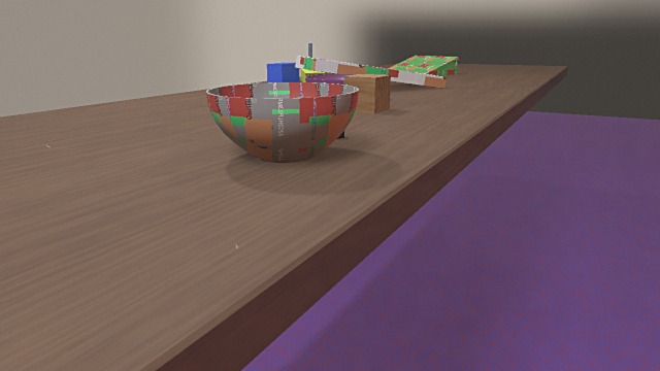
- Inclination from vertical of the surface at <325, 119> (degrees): 18
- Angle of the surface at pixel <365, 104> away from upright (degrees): 0
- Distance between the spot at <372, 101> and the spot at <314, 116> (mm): 275
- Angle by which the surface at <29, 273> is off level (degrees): 0
